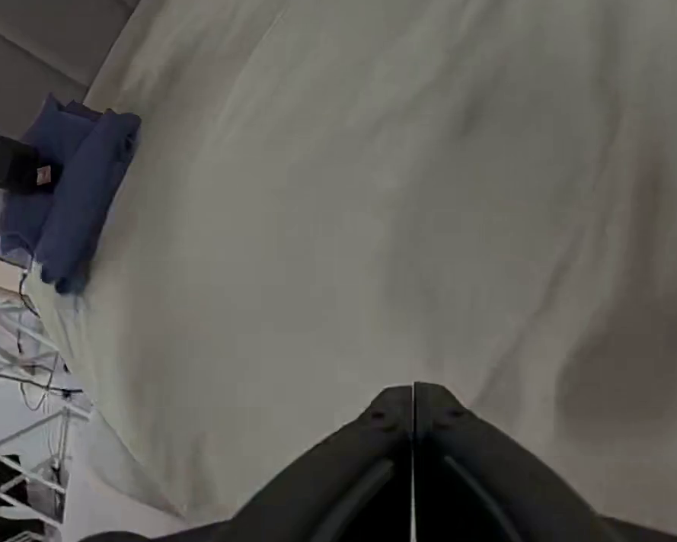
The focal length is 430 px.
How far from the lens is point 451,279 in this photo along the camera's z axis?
0.522ft

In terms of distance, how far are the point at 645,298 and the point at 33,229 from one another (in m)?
0.53

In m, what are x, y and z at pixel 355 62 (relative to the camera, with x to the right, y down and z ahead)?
(0.007, -0.114, 0.221)

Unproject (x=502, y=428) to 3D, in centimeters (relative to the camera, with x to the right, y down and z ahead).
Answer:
(5.4, 5.5, 13.6)

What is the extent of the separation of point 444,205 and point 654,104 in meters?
0.09

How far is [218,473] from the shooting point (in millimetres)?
220

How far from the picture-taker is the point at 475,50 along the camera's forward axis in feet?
0.57

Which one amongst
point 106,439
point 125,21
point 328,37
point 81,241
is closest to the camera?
point 328,37

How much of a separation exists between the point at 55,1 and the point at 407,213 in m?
0.75

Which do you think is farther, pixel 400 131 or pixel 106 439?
pixel 106 439

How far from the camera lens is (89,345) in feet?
1.18

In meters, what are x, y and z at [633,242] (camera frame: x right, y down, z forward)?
(0.096, -0.007, 0.119)

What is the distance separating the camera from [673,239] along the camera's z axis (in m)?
0.11

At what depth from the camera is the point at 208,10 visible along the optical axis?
0.38m

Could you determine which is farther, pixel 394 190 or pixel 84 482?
pixel 84 482

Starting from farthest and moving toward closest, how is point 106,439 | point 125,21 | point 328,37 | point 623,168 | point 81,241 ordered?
point 125,21 → point 81,241 → point 106,439 → point 328,37 → point 623,168

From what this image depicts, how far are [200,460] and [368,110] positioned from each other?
0.701 ft

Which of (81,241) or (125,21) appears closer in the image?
(81,241)

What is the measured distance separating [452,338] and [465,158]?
0.07 meters

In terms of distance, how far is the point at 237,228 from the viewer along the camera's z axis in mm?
249

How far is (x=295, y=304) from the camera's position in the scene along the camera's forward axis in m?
0.21

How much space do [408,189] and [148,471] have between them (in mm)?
253

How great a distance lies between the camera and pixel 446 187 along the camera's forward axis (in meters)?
0.17
